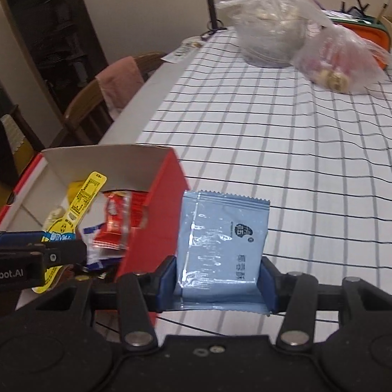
Which is farther out, the box located at column 160, row 185 or the light blue sachet located at column 224, row 239?
Answer:
The box
From where this photo was taken, how far away is the surface at column 358, row 148 (mm)?
Answer:
399 mm
i need the depth for the surface at column 225, row 253
(Unit: mm)
Answer:
135 mm
Give me the range from the camera to the surface at column 59, row 51. (Unit: mm)
Answer:
2776 mm
From this vantage point, how far off is the surface at column 253, row 173 (mm)?
Answer:
420 mm
Figure out whether the surface at column 200, row 59 or the surface at column 260, row 163 is nearer the camera.
Answer:
The surface at column 260, row 163
How far is the surface at column 35, row 76 from me, looking through this camera (mm)?
Answer:
1730 mm
